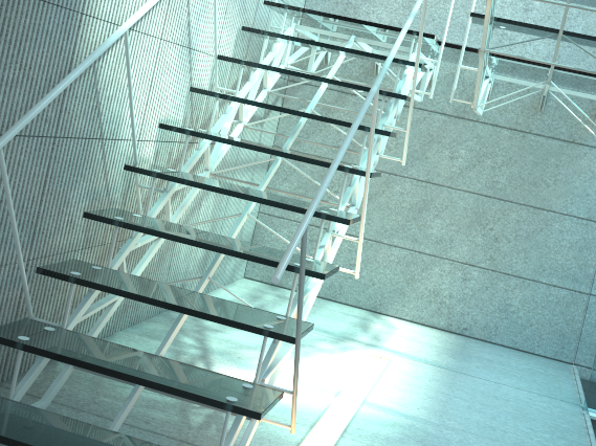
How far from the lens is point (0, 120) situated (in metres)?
2.66

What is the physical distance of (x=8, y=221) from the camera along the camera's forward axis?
2.86m

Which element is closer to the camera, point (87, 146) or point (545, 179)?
point (87, 146)

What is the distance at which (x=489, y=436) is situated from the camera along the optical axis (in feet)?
11.9

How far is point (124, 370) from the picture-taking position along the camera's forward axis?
8.55 ft

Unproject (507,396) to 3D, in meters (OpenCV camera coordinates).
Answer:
(0.95, 0.78, 4.25)

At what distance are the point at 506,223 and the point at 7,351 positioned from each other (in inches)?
120

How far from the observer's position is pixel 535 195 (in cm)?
518

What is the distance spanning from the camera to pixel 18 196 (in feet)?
9.41

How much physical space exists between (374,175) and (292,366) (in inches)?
40.0

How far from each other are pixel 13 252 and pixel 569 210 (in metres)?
3.26

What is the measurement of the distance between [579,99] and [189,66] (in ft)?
7.70

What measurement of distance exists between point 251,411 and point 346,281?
3.01 metres

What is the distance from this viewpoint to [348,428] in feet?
11.0

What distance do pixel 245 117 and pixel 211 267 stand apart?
117cm

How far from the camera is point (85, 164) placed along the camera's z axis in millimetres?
3242

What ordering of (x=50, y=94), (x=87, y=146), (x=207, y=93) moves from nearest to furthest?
1. (x=50, y=94)
2. (x=87, y=146)
3. (x=207, y=93)

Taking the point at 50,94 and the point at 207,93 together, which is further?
the point at 207,93

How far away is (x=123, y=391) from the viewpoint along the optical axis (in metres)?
3.25

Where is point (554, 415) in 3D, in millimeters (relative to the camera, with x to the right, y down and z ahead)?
(1127, 840, 4110)

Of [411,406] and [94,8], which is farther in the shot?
[411,406]

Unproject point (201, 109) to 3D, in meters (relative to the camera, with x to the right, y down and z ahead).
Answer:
(-0.44, -0.52, 4.20)

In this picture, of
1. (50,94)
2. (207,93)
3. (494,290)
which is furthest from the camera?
(494,290)
